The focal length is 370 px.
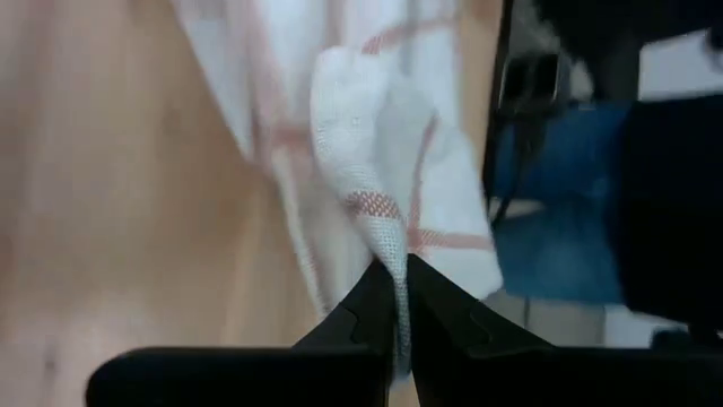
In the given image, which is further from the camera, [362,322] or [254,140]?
[254,140]

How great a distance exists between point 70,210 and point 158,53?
63mm

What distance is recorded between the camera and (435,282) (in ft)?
0.27

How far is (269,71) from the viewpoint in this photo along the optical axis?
0.524ft

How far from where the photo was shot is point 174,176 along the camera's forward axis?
14.0cm

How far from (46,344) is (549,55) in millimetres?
322

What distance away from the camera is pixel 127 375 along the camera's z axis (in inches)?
1.32

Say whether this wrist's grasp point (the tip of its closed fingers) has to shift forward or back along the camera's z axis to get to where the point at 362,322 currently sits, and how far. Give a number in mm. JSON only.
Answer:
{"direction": "back", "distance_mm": 46}

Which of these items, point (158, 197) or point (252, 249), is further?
point (252, 249)

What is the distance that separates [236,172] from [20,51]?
7.5 centimetres

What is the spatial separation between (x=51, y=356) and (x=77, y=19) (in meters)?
0.11

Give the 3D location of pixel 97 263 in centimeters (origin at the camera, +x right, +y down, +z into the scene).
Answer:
(-9.2, 2.0, 12.5)

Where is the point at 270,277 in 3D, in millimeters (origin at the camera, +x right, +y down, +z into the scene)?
(-44, 33, 170)

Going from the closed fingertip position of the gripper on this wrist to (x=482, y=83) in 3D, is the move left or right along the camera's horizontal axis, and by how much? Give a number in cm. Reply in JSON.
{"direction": "right", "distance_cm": 8.2}

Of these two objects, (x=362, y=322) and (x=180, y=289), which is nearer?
(x=362, y=322)

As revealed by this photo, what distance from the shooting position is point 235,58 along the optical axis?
0.15 metres

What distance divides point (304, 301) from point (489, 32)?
9.76 inches

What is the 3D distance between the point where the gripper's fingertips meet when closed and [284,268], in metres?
0.08

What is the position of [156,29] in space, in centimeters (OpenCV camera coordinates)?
(-7.6, -6.5, 13.3)

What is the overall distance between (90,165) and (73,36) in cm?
4.1

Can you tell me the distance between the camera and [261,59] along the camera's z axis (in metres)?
0.16

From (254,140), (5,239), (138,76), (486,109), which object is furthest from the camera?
(486,109)

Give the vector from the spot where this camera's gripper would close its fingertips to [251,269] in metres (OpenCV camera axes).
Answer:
(-0.060, 0.009, 0.053)

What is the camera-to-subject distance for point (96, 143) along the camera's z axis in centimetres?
12.3

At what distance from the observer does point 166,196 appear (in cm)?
13.8

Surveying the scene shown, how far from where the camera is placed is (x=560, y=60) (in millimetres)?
263

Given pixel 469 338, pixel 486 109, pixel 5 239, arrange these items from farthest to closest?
pixel 486 109 → pixel 5 239 → pixel 469 338
